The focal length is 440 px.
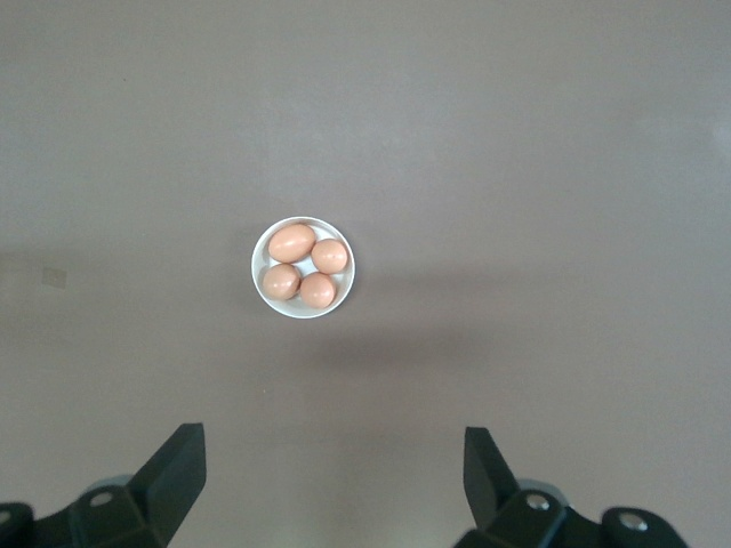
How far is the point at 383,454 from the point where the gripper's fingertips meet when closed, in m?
0.476

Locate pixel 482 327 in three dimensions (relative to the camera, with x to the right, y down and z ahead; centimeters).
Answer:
(14.7, 6.6, 57.1)

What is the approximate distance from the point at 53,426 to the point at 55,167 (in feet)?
1.132

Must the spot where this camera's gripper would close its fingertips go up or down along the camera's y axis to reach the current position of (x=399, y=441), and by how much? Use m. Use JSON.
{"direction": "down", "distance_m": 0.165}

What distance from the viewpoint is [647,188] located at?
1.774ft

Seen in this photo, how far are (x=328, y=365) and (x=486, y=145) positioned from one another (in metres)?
0.340

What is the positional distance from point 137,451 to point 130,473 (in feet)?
0.116

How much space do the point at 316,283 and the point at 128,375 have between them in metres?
0.294

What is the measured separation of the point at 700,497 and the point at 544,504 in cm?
70.9

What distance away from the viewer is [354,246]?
1.810 ft

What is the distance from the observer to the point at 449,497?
0.612m

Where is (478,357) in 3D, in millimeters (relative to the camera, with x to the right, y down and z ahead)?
(143, 107, 578)

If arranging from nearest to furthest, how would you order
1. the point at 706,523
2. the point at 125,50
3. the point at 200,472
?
the point at 200,472 → the point at 125,50 → the point at 706,523

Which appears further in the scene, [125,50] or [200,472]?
[125,50]

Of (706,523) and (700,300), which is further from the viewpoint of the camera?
(706,523)

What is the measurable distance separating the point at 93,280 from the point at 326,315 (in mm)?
300

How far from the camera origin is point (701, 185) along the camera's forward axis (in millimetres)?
540

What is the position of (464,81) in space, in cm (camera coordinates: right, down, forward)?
(11.3, -22.9, 51.8)

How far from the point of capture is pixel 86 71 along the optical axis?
51.5cm

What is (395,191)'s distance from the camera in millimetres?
540

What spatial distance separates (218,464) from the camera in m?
0.603

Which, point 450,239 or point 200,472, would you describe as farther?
point 450,239

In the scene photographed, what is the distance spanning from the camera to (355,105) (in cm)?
52.3

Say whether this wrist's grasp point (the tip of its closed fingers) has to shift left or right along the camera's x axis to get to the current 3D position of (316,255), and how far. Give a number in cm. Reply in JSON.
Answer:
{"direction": "left", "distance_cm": 4.8}

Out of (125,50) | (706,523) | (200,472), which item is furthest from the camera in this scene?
(706,523)

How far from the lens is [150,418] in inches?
23.28

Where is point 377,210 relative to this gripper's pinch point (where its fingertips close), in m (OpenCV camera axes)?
(0.022, -0.140, 0.381)
